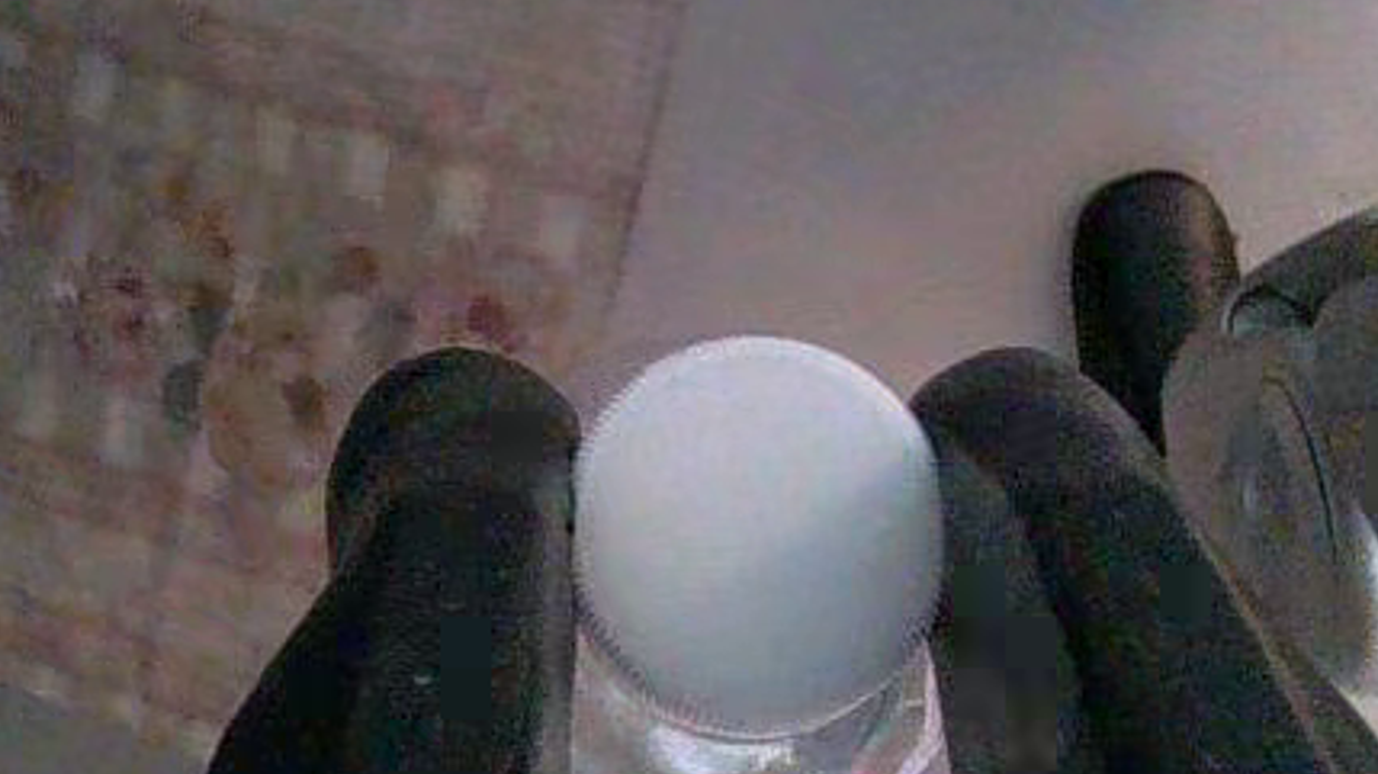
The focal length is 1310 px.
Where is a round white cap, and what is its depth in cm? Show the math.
Location: (762, 528)
Endpoints: (758, 338), (758, 733)
Apparent size = 733 - 338 = 395 px
Real size: about 2.7 cm
Depth = focal length * real size / apparent size = 1310 * 2.7 / 395 = 9.0 cm
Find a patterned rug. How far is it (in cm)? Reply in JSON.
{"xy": [261, 136], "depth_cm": 68.1}
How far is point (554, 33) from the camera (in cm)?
64.2
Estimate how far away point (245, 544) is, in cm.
72.3
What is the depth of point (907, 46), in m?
0.61
